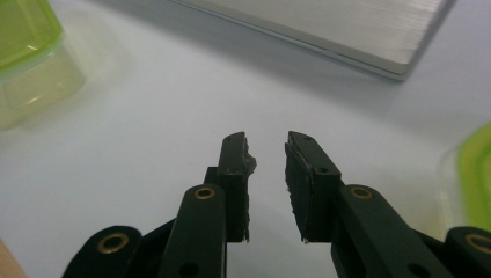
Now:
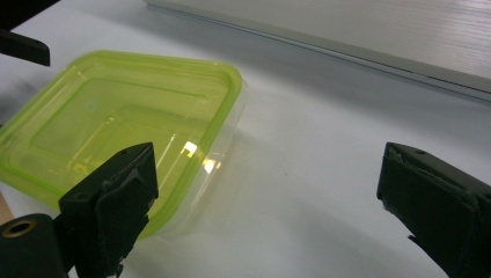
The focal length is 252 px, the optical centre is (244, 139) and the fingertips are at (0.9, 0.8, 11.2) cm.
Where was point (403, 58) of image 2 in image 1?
[319, 37]
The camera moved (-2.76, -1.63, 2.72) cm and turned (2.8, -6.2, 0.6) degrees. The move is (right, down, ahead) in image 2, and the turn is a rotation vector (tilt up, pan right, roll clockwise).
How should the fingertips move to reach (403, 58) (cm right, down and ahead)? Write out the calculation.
Same point in image 1: (319, 37)
Lens distortion: small
Corrected for the turn = (319, 37) rotated by (-2.8, 6.2, -0.6) degrees = (347, 47)
Disparity in x = 347 - 403 = -56 px
Pixels from centre = 347 - 244 = 103 px
Depth = (focal length * move right - pixels from centre * move ahead) / disparity = (252 * (-2.76) - 103 * 2.72) / (-56) = (-695.52 - 280.16) / (-56) = -975.68 / (-56) = 17.4 cm
Right of the camera: about 11.1 cm
Down from the camera: about -5.7 cm
From the fingertips = (right, down, depth) - fingertips = (11.1, -5.7, 17.4) - (0.9, 0.8, 11.2) = (10.2, -6.5, 6.2) cm
Between the fingers? no
